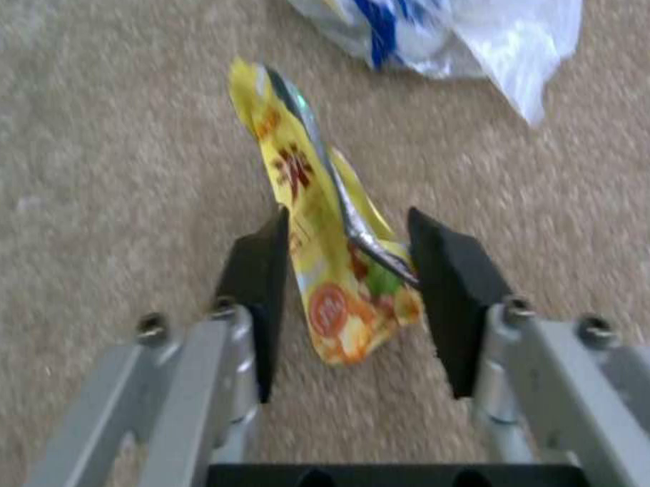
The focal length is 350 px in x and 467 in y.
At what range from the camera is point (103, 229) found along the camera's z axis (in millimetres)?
181

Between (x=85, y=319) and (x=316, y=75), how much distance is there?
0.156m

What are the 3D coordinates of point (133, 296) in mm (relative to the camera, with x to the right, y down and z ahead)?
(-94, 20, 169)

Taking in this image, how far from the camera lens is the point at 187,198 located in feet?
0.604

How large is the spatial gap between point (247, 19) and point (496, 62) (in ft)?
0.489

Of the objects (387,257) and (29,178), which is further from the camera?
(29,178)

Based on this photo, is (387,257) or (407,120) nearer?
(387,257)

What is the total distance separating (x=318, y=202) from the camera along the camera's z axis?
0.152 m

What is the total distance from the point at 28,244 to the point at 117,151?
0.058 metres

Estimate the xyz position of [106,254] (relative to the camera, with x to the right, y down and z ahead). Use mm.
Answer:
(-113, 4, 177)

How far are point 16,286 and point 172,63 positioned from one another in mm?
125

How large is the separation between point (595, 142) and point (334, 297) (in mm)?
152

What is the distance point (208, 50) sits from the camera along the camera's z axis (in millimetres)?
214

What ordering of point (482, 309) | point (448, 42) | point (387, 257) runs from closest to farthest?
point (482, 309) → point (387, 257) → point (448, 42)

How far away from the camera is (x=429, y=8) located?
0.572ft

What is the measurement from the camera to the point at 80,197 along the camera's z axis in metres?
0.187

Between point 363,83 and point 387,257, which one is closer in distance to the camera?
point 387,257

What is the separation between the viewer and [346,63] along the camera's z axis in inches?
8.06

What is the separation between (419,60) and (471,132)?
1.58 inches

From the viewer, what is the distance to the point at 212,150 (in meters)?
0.192

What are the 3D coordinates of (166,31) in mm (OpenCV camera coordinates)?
(-103, -103, 221)

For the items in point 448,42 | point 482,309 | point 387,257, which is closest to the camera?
point 482,309

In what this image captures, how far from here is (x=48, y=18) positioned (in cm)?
23.1
